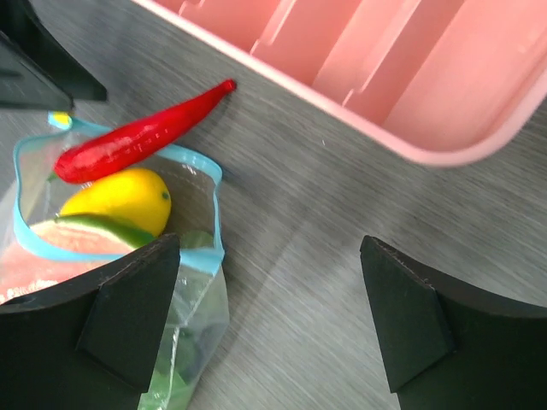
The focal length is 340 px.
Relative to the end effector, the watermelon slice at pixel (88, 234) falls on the left.
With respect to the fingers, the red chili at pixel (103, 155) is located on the left.
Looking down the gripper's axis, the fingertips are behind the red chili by 10 cm.
